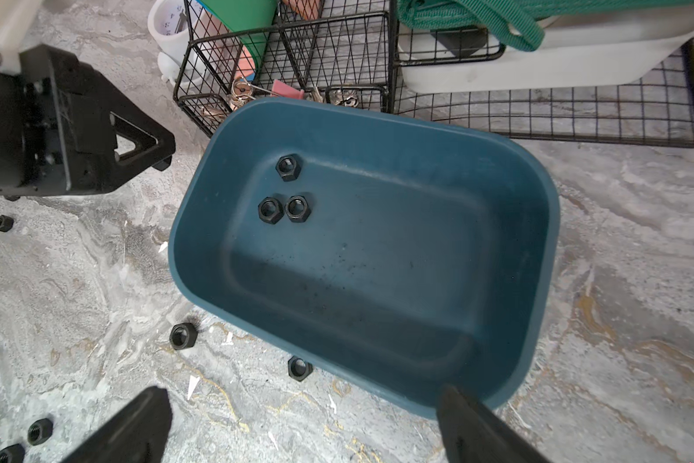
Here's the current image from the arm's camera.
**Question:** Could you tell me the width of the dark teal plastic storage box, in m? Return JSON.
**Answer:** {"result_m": 0.172}

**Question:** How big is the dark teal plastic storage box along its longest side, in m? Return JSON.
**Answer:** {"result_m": 0.252}

